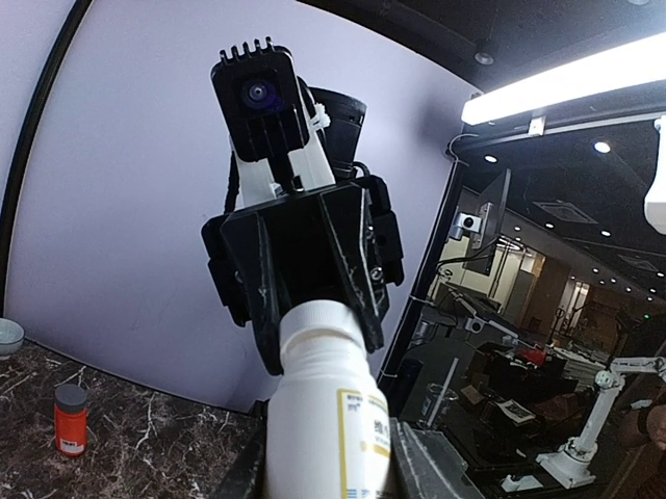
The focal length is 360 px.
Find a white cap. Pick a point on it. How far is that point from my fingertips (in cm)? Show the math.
Where the fingertips would meet: pixel (332, 439), depth ~ 9.2 cm
White cap: pixel (313, 316), depth ~ 10.4 cm
Forward = object depth - fingertip depth = 10.4 - 9.2 = 1.2 cm
Right of the fingertips ~ -0.6 cm
Down from the fingertips ~ -3.5 cm
Total distance = sqrt(forward**2 + right**2 + down**2) = sqrt(1.2**2 + (-0.6)**2 + (-3.5)**2) = 3.7 cm
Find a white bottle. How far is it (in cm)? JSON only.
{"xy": [329, 439], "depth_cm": 7.2}
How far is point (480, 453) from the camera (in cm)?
226.8
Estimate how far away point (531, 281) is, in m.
4.32
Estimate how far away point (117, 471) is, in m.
0.42
